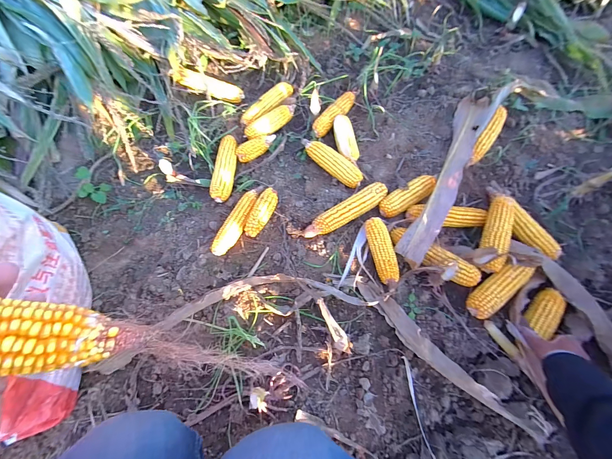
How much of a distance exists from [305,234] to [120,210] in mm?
500

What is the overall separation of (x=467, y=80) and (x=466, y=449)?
0.96 metres

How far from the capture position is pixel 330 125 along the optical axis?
2.437 feet

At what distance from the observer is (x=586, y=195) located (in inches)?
25.61

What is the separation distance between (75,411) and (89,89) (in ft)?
2.42

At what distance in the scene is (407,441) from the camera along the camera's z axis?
490 millimetres

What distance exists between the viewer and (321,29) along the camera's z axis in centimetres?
91.3

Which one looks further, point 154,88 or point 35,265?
point 154,88

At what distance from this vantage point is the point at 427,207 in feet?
1.90

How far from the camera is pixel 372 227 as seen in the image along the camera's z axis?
57.4cm

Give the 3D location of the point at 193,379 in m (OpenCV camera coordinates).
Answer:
(-0.226, 0.299, 0.523)

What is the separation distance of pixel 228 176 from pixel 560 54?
1.06m

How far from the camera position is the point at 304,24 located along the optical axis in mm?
898

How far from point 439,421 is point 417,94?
0.85 meters

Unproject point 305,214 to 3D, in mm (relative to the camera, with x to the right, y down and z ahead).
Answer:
(-2, -36, 634)

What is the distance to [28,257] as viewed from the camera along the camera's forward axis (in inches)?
15.09

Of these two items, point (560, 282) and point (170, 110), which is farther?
point (170, 110)

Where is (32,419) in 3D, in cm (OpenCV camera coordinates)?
(-47.1, 32.8, 45.0)

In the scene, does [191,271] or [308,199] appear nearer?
[191,271]

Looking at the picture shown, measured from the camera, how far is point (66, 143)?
74.6 centimetres

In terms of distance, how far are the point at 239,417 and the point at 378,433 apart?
0.26 meters

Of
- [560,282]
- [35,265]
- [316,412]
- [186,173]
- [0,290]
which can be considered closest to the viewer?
[0,290]

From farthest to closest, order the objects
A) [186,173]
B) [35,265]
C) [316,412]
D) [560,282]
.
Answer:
[186,173]
[560,282]
[316,412]
[35,265]
